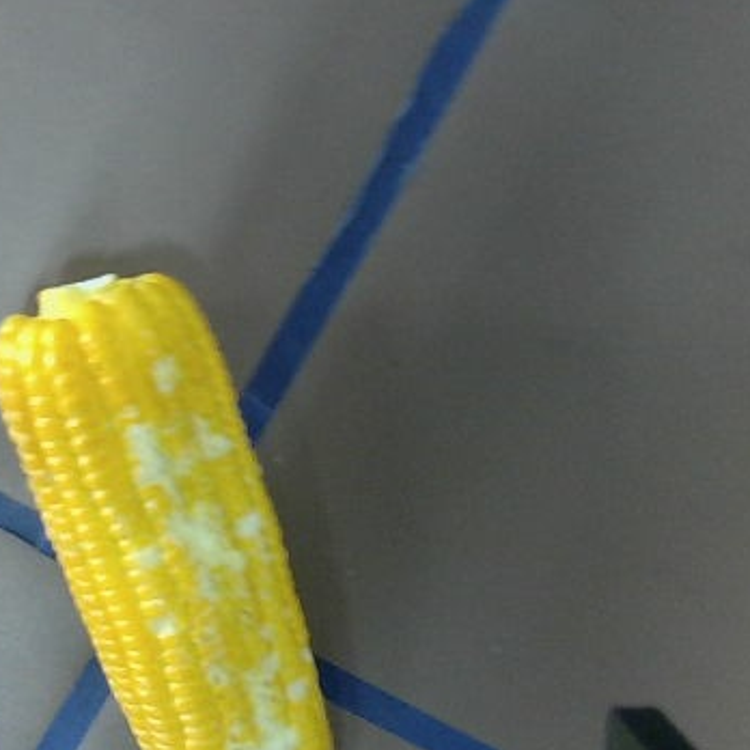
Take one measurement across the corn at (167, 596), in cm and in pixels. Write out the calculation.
Real span ~ 5.2 cm
Edge pixels: (85, 624), (286, 557)
Span in pixels = sqrt((286 - 85)**2 + (624 - 557)**2) = 212 px
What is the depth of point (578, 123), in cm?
26.1
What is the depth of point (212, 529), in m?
0.235
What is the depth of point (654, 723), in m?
0.134
